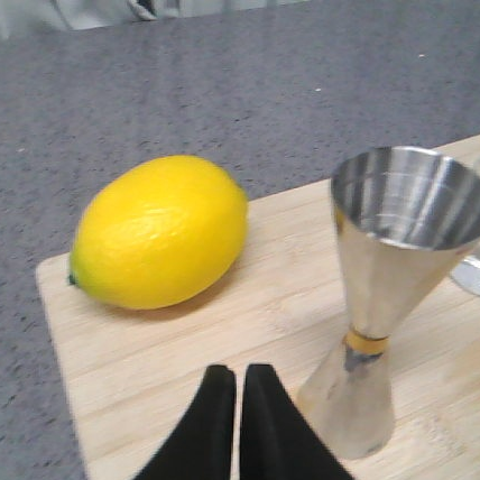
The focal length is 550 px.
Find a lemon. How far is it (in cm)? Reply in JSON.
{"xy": [162, 232], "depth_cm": 23.4}
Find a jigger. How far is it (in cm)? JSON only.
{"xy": [413, 210], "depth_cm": 17.5}
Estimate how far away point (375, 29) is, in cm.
57.9
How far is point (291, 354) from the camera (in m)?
0.257
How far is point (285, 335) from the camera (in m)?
0.265
